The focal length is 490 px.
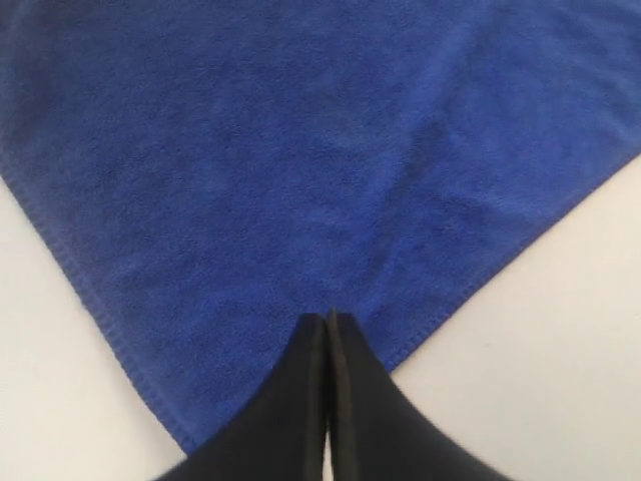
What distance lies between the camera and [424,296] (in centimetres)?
24.6

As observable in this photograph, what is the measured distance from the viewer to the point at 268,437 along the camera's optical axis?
0.226 ft

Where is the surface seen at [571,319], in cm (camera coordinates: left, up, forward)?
(-13.2, -5.3, 25.9)

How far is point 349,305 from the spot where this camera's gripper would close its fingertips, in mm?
119

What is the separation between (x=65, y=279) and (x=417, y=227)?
0.167 m

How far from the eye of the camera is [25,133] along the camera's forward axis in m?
0.234

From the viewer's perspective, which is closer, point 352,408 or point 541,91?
point 352,408

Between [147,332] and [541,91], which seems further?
[541,91]

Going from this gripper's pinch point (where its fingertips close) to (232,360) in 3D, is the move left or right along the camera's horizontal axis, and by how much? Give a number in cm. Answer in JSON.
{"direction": "left", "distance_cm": 4.0}

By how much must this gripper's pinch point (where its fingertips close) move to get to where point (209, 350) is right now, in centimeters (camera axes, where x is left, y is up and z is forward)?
(5.0, -2.7, 10.0)

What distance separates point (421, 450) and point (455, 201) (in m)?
0.207

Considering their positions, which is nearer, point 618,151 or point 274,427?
point 274,427

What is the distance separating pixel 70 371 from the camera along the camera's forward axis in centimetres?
21.1

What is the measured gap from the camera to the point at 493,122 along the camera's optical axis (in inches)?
10.83

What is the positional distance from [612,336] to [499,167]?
105 mm

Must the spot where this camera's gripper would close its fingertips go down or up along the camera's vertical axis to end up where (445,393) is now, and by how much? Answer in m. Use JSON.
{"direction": "down", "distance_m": 0.052}

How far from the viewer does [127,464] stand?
0.672ft

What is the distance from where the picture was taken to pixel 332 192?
0.250 metres

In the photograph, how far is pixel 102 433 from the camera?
207 millimetres

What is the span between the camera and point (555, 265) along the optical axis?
10.48 inches

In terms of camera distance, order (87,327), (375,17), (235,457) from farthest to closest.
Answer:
1. (375,17)
2. (87,327)
3. (235,457)

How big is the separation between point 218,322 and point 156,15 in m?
0.161

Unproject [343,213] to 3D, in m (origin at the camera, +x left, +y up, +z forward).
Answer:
(-0.012, 0.002, 0.248)

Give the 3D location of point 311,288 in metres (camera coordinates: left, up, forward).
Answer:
(0.003, -0.033, 0.236)

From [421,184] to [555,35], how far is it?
0.434ft

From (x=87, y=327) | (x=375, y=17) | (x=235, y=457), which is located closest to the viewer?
(x=235, y=457)

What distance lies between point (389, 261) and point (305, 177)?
0.059 meters
